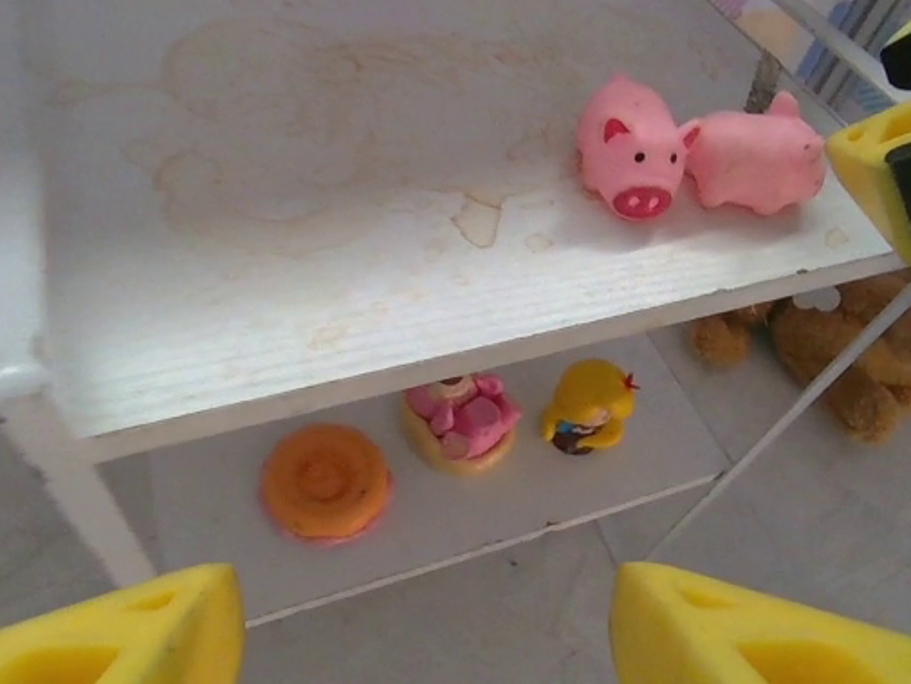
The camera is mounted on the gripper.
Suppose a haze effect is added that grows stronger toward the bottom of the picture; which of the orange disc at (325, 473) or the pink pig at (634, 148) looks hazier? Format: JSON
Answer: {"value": "the orange disc"}
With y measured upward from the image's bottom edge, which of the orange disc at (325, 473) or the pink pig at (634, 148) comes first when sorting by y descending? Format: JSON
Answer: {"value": "the pink pig"}
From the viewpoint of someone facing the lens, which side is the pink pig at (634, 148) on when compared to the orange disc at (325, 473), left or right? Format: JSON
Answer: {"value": "left"}
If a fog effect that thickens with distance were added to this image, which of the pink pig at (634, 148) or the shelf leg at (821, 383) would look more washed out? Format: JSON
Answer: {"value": "the shelf leg"}
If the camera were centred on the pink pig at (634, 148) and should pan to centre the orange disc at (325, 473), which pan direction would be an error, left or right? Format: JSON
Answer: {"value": "right"}
